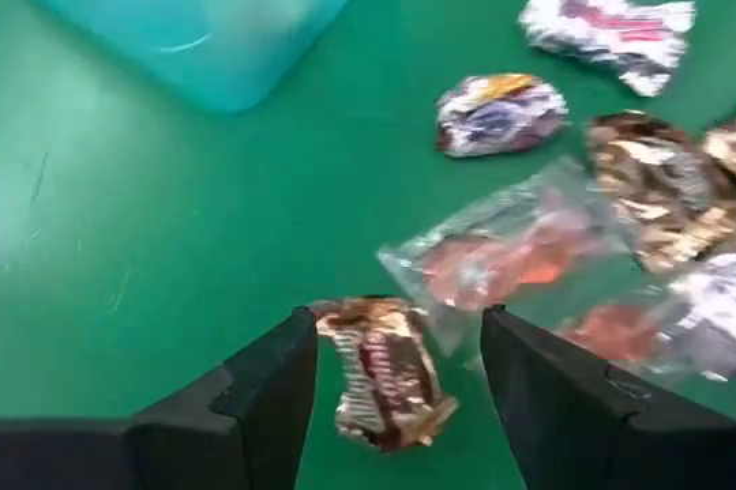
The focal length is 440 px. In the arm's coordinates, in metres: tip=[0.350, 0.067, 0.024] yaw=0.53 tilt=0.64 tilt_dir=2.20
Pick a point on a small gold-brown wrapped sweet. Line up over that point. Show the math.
Small gold-brown wrapped sweet: pixel (382, 370)
Spot straight below the gripper: (401, 330)
Offset right in the image ≈ -0.006 m
Offset up in the image ≈ -0.010 m
Image right, in the arm's axes = (cos(yaw), sin(yaw)) = (cos(0.53), sin(0.53)) = (0.863, 0.506)
Image up, in the arm's axes = (-sin(yaw), cos(yaw)) = (-0.506, 0.863)
Move = offset right × image right + offset up × image up = -0.006 × (0.863, 0.506) + (-0.010) × (-0.506, 0.863) = (0.000, -0.012) m
New position = tip + move = (0.350, 0.067) + (0.000, -0.012) = (0.350, 0.055) m
Distance to move = √(0.000² + (-0.012)²) = 0.012 m
Lined up before the move (within 0.02 m)? 0.012 < 0.02, so yes
